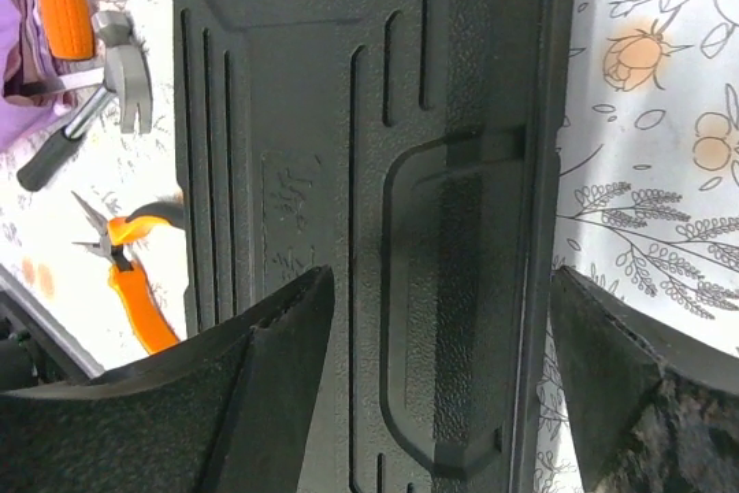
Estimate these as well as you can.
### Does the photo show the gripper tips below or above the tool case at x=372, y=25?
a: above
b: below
b

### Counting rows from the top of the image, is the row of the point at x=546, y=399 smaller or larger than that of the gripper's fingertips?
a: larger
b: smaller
a

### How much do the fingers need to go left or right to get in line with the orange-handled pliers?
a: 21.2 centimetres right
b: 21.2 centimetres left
b

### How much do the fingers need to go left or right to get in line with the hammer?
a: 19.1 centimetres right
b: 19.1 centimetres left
b

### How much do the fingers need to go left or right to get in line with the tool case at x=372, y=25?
1.9 centimetres left

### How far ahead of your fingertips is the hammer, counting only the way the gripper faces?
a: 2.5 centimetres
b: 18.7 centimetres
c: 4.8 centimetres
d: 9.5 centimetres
b

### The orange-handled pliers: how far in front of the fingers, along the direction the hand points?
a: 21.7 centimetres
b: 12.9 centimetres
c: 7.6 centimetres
b

